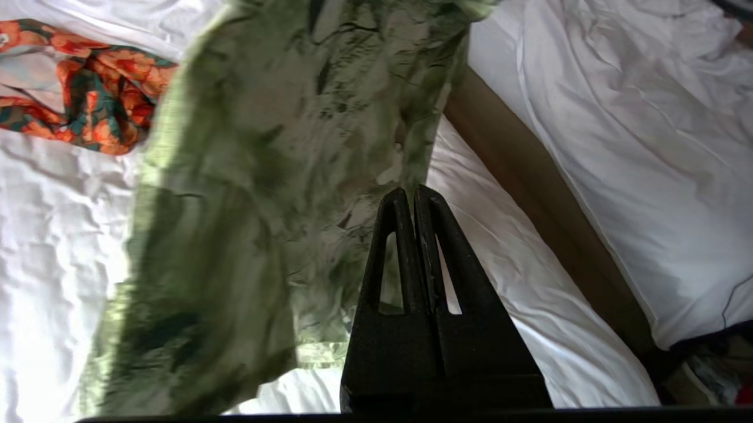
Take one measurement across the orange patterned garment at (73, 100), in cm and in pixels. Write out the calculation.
Actual size ~ 21.4 cm
Edges: (64, 141), (89, 39)
Apparent size = sqrt((89 - 64)**2 + (141 - 39)**2) = 105 px
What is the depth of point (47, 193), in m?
0.679
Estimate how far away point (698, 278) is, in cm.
105.9
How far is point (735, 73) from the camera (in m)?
1.224
